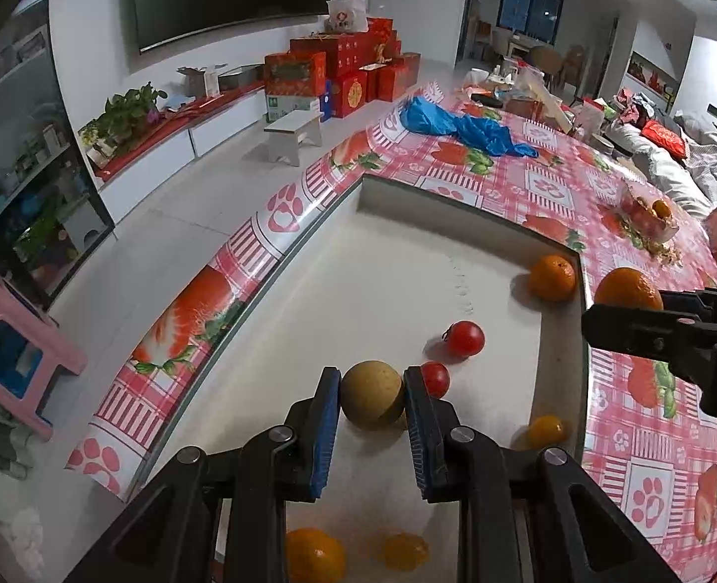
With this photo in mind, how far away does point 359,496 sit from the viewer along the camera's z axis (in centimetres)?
13.8

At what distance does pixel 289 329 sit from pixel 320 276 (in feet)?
0.162

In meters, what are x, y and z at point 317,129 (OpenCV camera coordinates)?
(-0.212, -0.815, 1.393)

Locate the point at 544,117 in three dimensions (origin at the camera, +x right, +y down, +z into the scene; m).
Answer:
(0.499, -0.480, 0.626)

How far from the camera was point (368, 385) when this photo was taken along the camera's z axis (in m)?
0.107

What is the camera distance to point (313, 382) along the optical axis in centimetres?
17.9

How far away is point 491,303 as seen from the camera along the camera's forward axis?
0.717 feet

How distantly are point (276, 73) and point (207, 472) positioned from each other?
6.447ft

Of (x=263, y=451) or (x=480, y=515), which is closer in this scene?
(x=480, y=515)

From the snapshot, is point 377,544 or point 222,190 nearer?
point 377,544

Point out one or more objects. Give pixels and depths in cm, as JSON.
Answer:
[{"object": "white tray", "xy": [390, 275], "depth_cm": 23.3}, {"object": "round tan-yellow fruit", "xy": [372, 393], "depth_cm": 10.6}, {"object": "orange", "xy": [551, 278], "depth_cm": 20.5}]

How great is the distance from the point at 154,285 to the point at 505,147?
3.585 ft

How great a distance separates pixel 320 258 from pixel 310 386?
0.339 ft

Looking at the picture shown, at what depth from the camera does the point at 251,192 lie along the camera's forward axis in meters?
1.222

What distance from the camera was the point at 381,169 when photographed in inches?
13.12

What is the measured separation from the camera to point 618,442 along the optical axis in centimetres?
14.7

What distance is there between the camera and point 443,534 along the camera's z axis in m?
0.123

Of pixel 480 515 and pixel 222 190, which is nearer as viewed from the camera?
pixel 480 515
